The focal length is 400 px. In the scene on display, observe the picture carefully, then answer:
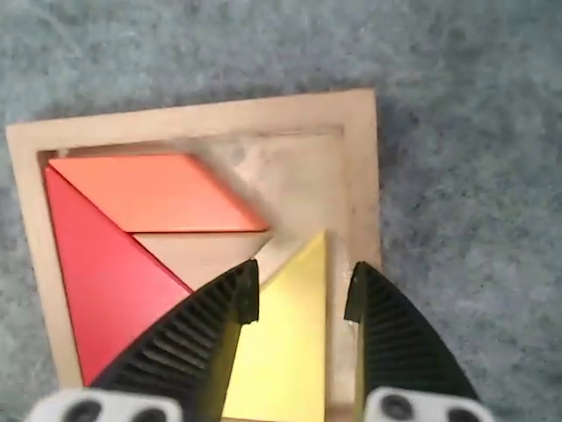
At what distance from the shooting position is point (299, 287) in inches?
5.53

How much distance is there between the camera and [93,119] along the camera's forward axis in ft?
0.448

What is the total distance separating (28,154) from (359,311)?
0.410 feet

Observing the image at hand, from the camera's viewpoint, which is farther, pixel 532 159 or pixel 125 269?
pixel 125 269

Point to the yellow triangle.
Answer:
(290, 352)

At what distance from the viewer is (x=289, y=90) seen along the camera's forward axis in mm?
132

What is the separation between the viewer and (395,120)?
0.423 feet

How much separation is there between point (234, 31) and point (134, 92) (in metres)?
0.041

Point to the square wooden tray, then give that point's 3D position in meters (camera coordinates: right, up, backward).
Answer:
(194, 115), at (-0.027, 0.030, -0.131)

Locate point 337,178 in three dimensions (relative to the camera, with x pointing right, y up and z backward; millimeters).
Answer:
(20, 9, -134)

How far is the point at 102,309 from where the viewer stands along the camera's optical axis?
151 millimetres

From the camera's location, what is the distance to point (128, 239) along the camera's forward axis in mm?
144

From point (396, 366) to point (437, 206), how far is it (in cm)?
6.5

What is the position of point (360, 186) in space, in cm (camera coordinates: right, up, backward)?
(2.7, 0.6, -12.7)

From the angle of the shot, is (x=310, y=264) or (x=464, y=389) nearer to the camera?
(x=464, y=389)

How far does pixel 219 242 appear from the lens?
0.142 meters

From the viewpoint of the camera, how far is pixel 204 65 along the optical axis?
0.135 m

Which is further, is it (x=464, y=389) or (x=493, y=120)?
(x=493, y=120)

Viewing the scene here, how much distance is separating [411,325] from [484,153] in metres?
0.064
